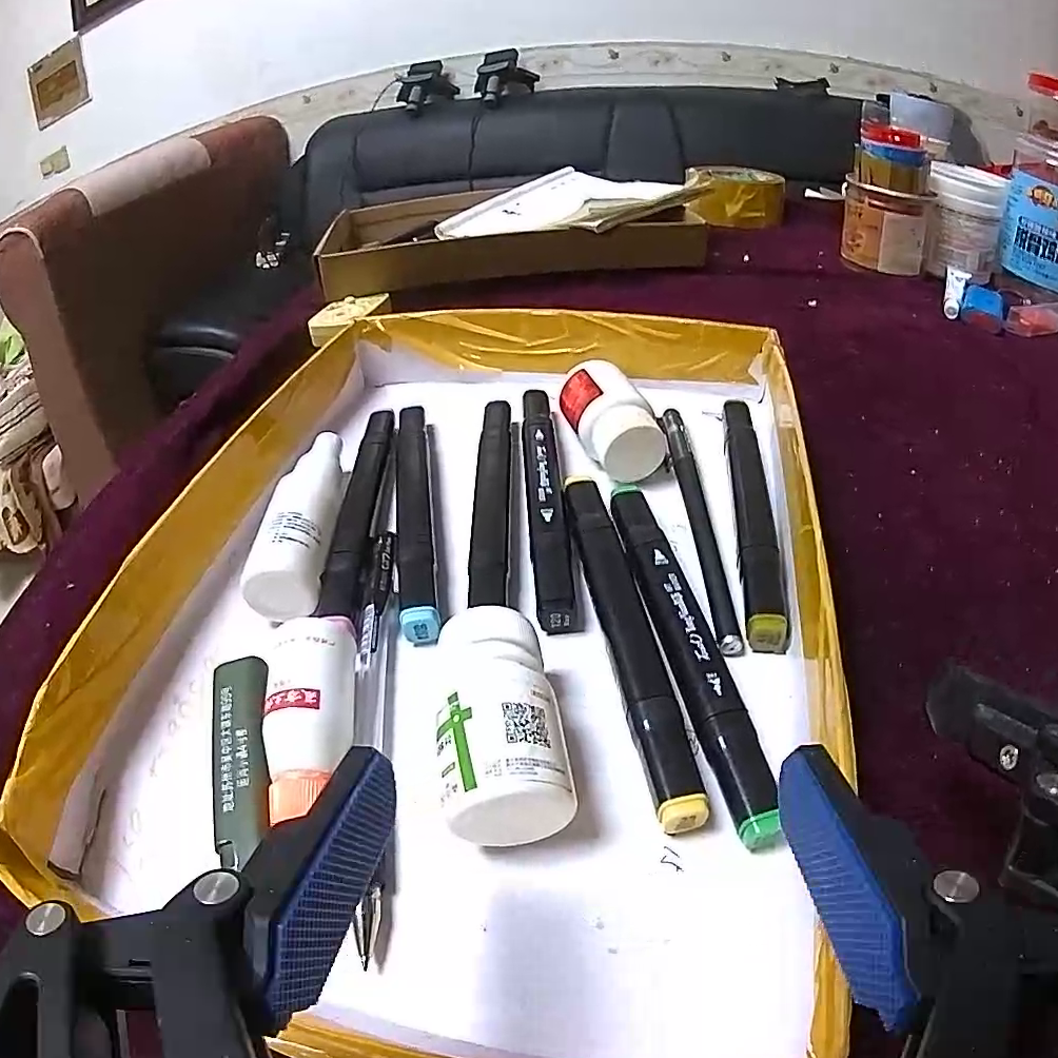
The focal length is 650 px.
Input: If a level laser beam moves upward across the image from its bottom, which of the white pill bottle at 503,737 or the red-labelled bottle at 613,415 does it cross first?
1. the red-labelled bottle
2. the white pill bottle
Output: 2
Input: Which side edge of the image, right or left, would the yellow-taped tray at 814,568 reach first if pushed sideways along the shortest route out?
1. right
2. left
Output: 1
